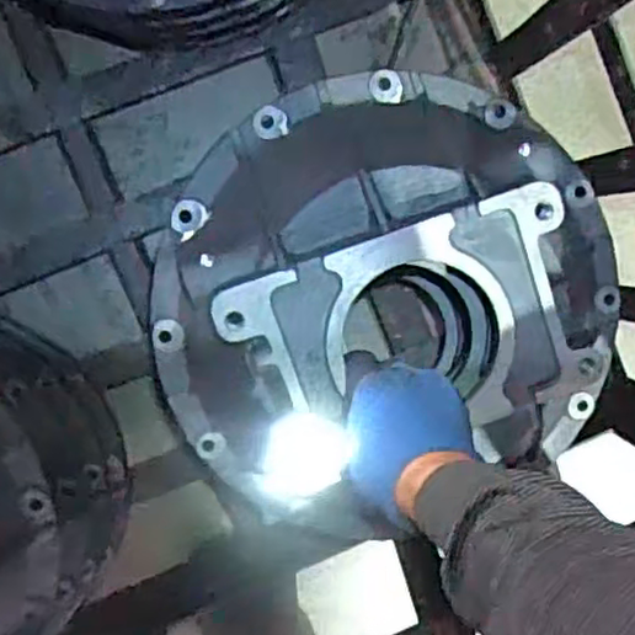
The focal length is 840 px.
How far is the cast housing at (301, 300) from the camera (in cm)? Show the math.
Endpoints: (148, 303), (619, 303)
Physical size ≈ 36.7 cm
Apparent size = 619 - 148 = 471 px
Distance from the camera = focal length × physical size / apparent size = 840 × 36.7 / 471 = 65.5 cm
